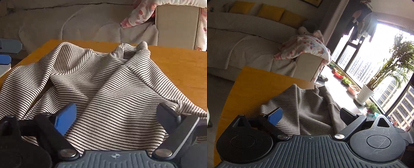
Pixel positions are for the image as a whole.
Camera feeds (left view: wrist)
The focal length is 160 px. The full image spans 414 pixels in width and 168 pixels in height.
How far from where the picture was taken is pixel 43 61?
322 mm

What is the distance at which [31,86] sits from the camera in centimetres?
28.5

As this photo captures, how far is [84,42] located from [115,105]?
32.8cm

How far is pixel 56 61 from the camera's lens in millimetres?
332

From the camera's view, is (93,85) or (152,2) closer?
(93,85)

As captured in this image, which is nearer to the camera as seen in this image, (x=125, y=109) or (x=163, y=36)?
(x=125, y=109)

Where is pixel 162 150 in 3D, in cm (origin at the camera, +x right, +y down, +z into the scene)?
(2.3, 2.7, 5.8)

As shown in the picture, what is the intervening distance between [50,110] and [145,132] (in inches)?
5.96

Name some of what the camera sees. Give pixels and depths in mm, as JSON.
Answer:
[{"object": "sofa", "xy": [74, 15], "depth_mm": 1091}, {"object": "table", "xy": [200, 68], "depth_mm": 330}]

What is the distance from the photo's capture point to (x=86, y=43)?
1.619 ft

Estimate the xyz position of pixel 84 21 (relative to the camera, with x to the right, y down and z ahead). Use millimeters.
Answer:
(-129, -411, 1013)

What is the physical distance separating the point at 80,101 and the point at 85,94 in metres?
0.022

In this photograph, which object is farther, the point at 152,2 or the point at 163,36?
the point at 163,36

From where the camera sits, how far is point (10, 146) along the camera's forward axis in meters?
0.058

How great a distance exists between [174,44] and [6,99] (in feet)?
2.692

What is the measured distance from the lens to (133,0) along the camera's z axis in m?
1.319

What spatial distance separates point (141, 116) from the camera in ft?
0.726

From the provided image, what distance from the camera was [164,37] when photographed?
2.627ft
